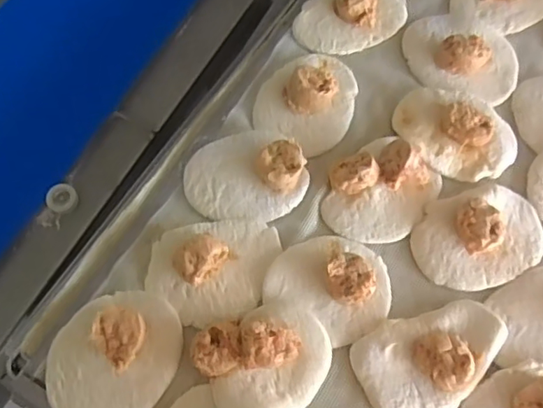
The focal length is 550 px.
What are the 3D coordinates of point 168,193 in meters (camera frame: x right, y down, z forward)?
(-0.090, -0.009, 0.472)

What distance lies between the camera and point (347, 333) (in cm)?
43.3

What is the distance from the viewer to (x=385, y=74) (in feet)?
1.710

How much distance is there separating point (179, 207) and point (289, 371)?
16.2cm

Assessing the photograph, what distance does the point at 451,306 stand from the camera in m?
0.443

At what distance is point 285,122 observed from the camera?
1.622ft

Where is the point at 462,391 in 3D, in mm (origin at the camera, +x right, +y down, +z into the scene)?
(139, 137, 418)

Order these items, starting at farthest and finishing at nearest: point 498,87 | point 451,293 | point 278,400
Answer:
point 498,87 > point 451,293 > point 278,400

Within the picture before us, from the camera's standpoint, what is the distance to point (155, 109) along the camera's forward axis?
1.968 feet

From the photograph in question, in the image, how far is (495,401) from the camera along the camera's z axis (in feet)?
1.374

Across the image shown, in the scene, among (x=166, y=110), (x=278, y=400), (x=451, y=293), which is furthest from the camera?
(x=166, y=110)

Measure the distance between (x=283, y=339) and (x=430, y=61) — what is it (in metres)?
0.294

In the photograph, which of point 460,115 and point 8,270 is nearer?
point 460,115

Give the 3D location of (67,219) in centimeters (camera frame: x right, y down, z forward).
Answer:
(-21.1, 1.6, 55.2)

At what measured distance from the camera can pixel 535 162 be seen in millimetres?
495

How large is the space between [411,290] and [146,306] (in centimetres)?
21.2

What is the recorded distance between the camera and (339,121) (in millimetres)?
498

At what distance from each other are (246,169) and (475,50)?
0.233 metres

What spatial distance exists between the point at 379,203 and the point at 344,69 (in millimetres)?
137

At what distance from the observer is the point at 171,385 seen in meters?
0.418

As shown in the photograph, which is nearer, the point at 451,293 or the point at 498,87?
the point at 451,293

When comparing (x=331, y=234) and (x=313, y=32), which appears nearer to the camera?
(x=331, y=234)

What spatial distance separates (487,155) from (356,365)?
0.215m
